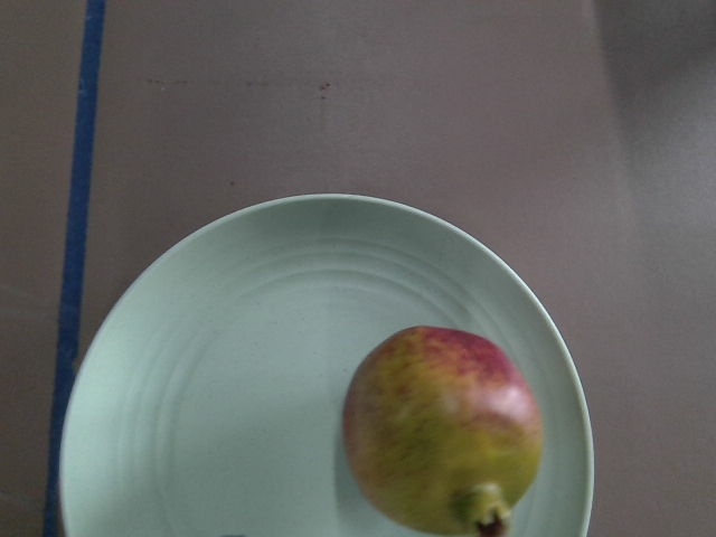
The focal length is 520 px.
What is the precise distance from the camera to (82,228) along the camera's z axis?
263mm

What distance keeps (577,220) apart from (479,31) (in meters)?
0.125

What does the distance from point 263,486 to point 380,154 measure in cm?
17.8

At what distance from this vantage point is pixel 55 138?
0.271 meters

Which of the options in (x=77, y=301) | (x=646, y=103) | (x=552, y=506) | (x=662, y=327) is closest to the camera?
(x=552, y=506)

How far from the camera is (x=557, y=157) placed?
0.292m

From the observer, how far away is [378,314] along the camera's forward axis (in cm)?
25.6

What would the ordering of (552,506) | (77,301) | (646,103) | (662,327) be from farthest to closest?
1. (646,103)
2. (662,327)
3. (77,301)
4. (552,506)

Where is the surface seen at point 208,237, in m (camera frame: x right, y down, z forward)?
(-0.069, -0.013, 0.237)

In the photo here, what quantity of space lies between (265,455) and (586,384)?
166mm

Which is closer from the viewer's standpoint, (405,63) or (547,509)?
(547,509)

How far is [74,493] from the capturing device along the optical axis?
214mm

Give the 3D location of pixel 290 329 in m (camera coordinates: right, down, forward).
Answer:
(-0.034, 0.031, 0.252)

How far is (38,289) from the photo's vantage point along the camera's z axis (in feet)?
0.837

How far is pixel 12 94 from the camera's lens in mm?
274

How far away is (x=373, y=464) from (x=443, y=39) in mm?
237

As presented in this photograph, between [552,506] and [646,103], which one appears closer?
[552,506]

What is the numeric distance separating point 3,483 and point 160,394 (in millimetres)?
84

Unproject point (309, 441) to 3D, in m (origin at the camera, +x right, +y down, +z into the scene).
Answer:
(-0.024, 0.083, 0.245)

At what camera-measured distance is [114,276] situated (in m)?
0.259

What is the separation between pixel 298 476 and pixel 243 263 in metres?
0.103

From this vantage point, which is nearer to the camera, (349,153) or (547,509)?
(547,509)

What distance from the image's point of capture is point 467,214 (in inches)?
11.04
